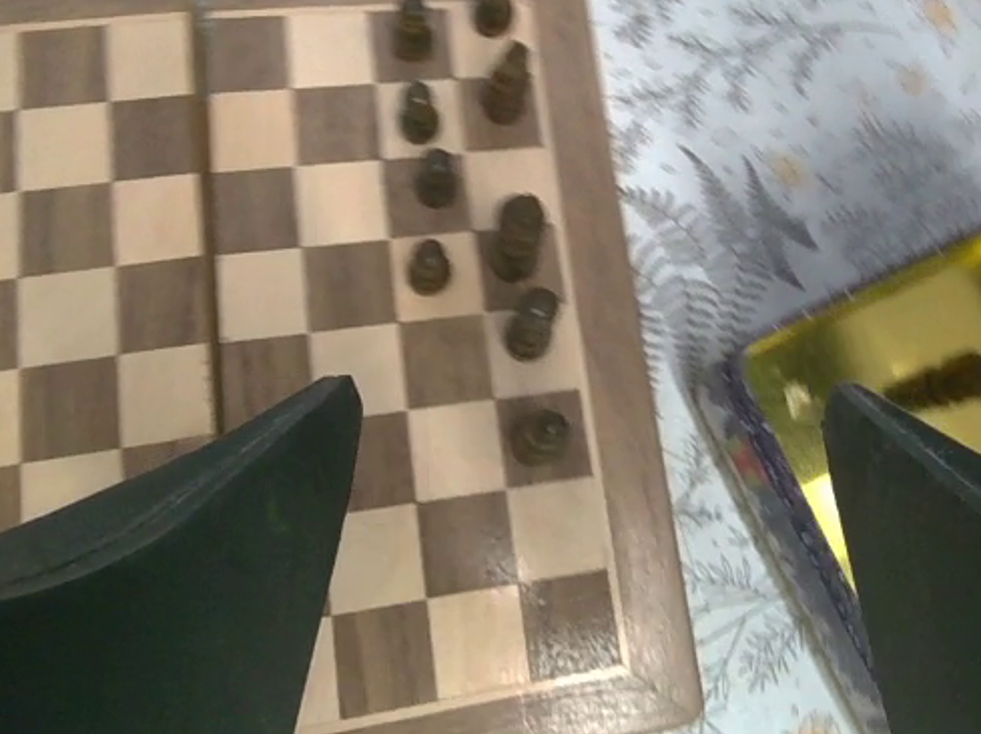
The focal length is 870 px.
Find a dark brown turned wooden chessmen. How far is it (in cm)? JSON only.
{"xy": [494, 11], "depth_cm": 32.2}
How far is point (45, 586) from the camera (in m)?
0.064
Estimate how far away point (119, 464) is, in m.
0.273
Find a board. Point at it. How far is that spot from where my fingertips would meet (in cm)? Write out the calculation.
Where the fingertips would meet: at (595, 399), depth ≈ 14.9 cm
Board: at (506, 630), depth ≈ 27.8 cm
Ahead = object depth - fingertip depth = 27.8 - 14.9 = 12.9 cm
Right of the fingertips ≈ -3.1 cm
Down from the fingertips ≈ 9.1 cm
Straight-line distance = √(ahead² + right² + down²) = √(12.9² + (-3.1)² + 9.1²) = 16.1 cm
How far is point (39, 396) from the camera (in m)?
0.274
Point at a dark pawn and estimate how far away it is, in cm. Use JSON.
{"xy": [530, 329], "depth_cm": 27.0}
